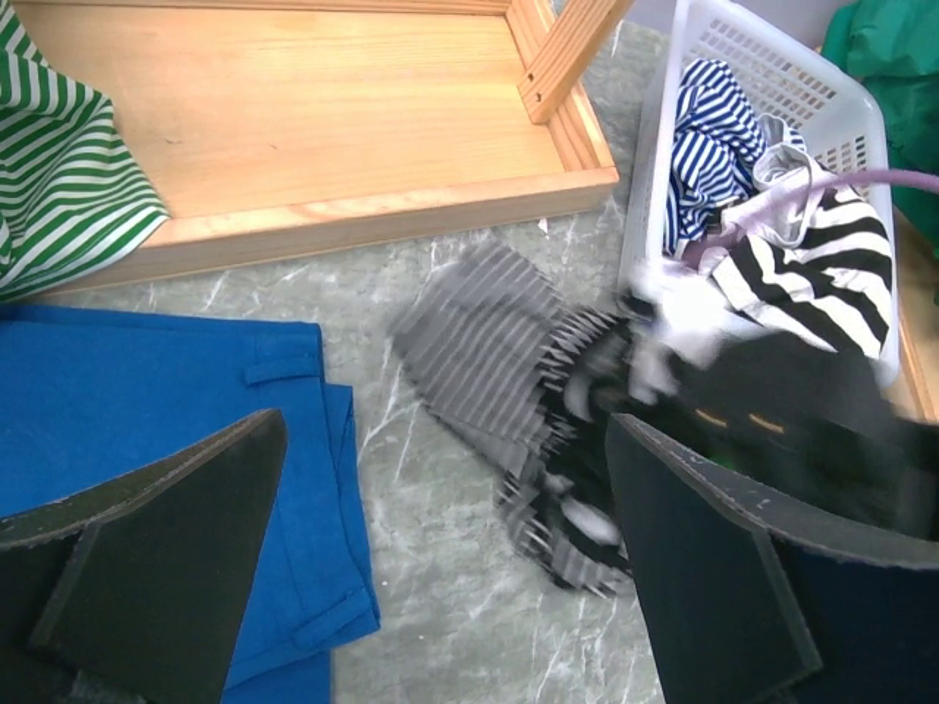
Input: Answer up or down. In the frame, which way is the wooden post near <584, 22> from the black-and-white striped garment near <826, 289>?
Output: up
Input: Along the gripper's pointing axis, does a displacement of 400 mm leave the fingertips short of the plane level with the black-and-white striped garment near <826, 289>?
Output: no
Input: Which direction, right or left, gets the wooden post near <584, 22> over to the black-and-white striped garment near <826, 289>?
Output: right
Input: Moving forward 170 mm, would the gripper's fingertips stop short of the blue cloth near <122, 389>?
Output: no
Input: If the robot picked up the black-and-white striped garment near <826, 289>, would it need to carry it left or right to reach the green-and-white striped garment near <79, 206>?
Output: left
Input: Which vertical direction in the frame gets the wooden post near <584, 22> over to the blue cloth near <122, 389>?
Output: down
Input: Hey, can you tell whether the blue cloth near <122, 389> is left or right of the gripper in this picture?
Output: left
